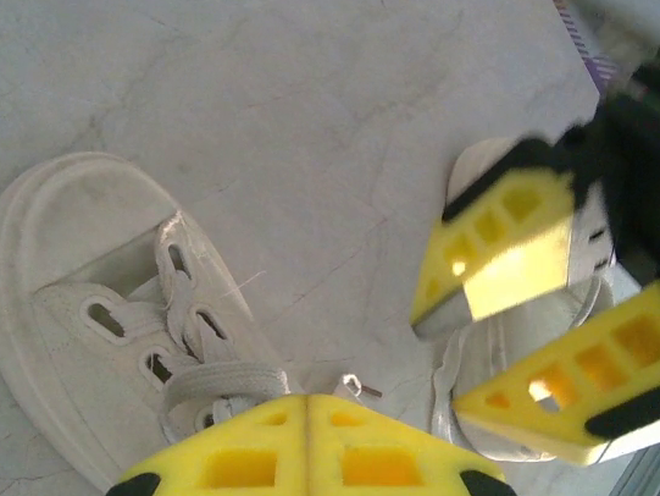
Taking depth into account, what's the distance between pixel <316, 171> and pixel <203, 20> in inches?
Pixel <316, 171> and pixel <203, 20> sit about 5.0 inches from each other.

Need the farther of pixel <411, 477> and pixel <408, 392> from the camera.
Given pixel <411, 477> and pixel <408, 392>, the farther one from the lens is pixel <408, 392>.

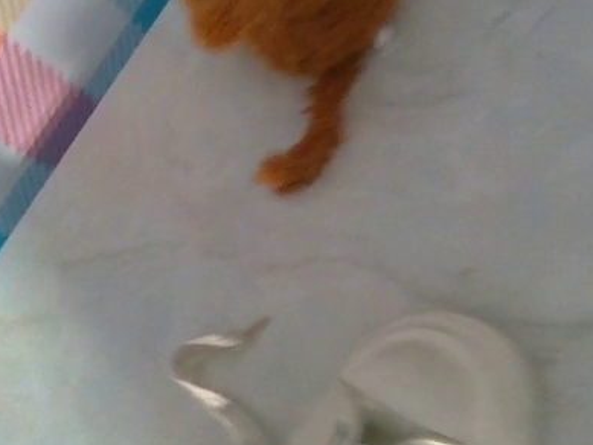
Taking depth into account, what's the distance between pixel <6, 192> and pixel <133, 409> in inches?
Pixel <6, 192> and pixel <133, 409> sit about 12.9 inches from each other.

Need the farther of pixel <52, 58> and pixel <133, 409> from the camera.
Given pixel <52, 58> and pixel <133, 409>, the farther one from the lens is pixel <52, 58>.

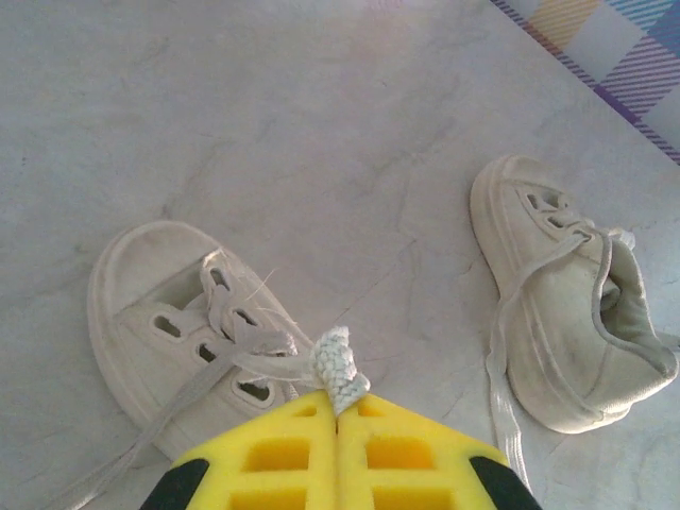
Taking depth into account, what's the distance between pixel <288, 197> and pixel <274, 361> in inches?
Pixel <288, 197> and pixel <274, 361> sit about 7.9 inches from each other.

Need the farther of pixel <240, 126> and pixel <274, 361> from the camera.
Given pixel <240, 126> and pixel <274, 361>, the farther one from the lens is pixel <240, 126>.

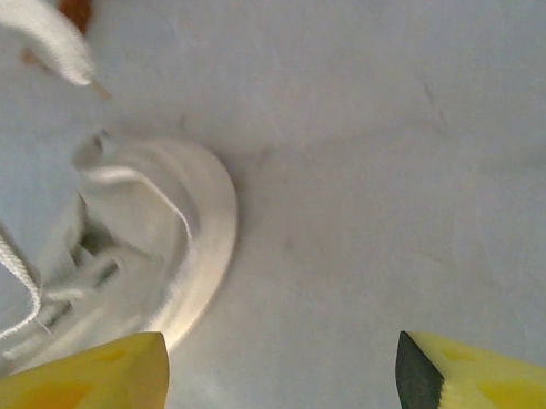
Taking depth into account, what's the distance between pixel <152, 289> and pixel <155, 38> in inches?
Pixel <152, 289> and pixel <155, 38> sit about 6.7 inches from each other.

Need the farther of pixel <291, 111> and pixel <155, 38> from the camera.
Given pixel <291, 111> and pixel <155, 38>, the farther one from the lens is pixel <155, 38>.

